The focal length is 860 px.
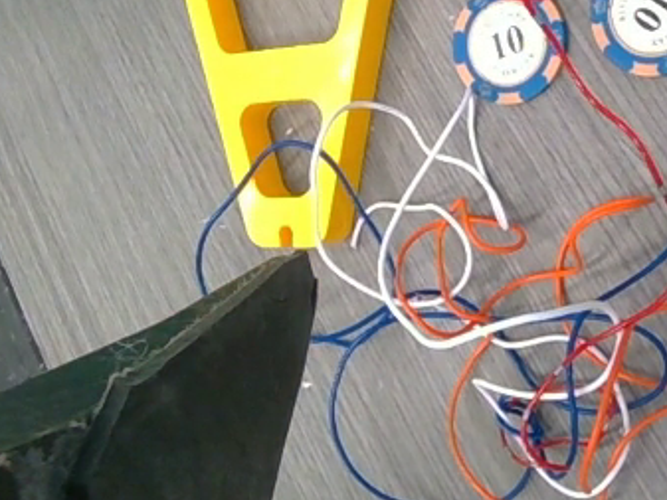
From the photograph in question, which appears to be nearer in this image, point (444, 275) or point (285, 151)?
point (444, 275)

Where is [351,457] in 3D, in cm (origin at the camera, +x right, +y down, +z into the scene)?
(0.8, 7.6, 32.9)

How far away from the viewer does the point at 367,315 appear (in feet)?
1.040

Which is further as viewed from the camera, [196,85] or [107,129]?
[107,129]

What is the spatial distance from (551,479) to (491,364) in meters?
0.042

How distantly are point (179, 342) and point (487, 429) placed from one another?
0.201 m

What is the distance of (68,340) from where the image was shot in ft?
1.362

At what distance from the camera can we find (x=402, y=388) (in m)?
0.311

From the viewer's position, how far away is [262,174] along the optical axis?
12.77 inches

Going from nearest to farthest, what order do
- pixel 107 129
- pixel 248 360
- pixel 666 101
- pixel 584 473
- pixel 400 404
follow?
pixel 248 360
pixel 666 101
pixel 584 473
pixel 400 404
pixel 107 129

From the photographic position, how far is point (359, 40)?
287mm

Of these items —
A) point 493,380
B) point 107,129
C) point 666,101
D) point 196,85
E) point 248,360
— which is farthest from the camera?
point 107,129

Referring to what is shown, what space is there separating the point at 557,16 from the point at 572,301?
0.300 ft

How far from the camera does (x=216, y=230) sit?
1.168 feet

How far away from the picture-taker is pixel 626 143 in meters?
0.252

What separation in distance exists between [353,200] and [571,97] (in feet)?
0.269

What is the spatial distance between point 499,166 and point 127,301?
0.184 metres

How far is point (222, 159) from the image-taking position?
13.80 inches

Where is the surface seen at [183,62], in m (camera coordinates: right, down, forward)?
(-0.058, -0.075, 0.358)

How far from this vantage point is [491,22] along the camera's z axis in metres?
0.271

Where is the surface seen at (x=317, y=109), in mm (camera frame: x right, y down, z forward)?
(-5, -51, 318)

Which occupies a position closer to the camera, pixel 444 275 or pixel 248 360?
pixel 248 360

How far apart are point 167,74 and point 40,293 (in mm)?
124
